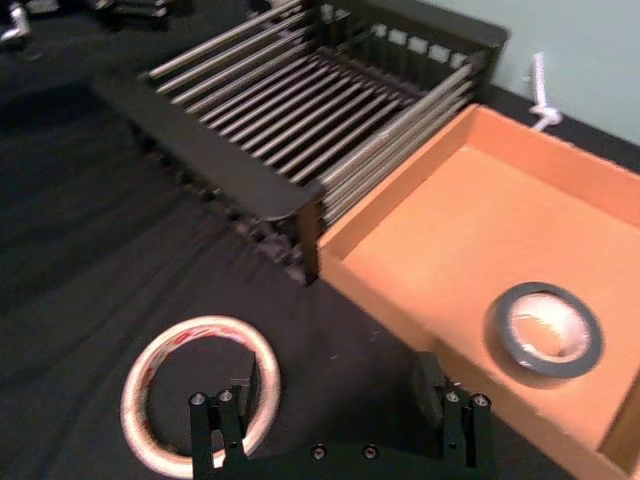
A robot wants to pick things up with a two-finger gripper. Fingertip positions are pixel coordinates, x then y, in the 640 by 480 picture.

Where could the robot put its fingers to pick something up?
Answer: [[479, 295], [594, 392]]

